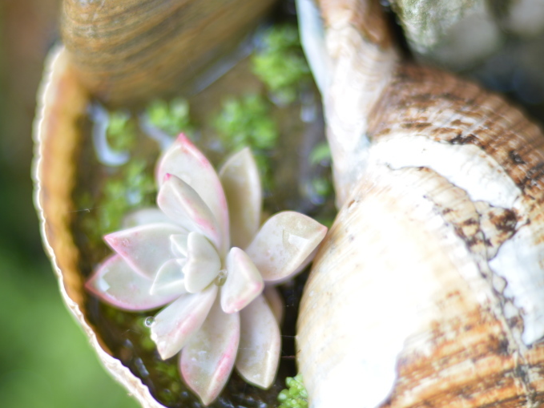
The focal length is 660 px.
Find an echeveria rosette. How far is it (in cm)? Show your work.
Position in the image: (209, 268)
Edges: (185, 137), (217, 395)
Span in the image = √((217 − 185)² + (395 − 137)²) = 260 px
Physical span ≈ 5.4 cm
Distance = focal length × physical span / span in the image = 660 × 5.4 / 260 = 13.7 cm
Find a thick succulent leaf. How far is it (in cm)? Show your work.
Position in the image: (197, 180)
Edges: (172, 144), (228, 246)
Span in the image = √((228 − 172)² + (246 − 144)²) = 116 px
Physical span ≈ 2.4 cm
Distance = focal length × physical span / span in the image = 660 × 2.4 / 116 = 13.7 cm
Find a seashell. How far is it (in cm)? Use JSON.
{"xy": [71, 283], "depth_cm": 14.3}
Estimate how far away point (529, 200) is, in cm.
12.2
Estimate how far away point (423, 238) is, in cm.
11.8
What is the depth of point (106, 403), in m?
0.213
